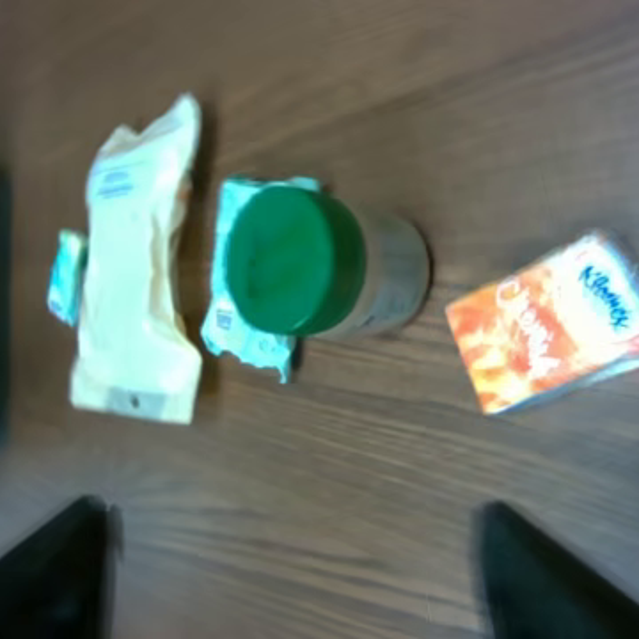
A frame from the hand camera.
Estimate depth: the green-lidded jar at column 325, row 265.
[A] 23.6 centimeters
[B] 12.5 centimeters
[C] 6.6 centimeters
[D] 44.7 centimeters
A
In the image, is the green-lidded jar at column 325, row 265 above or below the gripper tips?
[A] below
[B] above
B
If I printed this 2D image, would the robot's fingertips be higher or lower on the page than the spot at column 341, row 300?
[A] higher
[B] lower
B
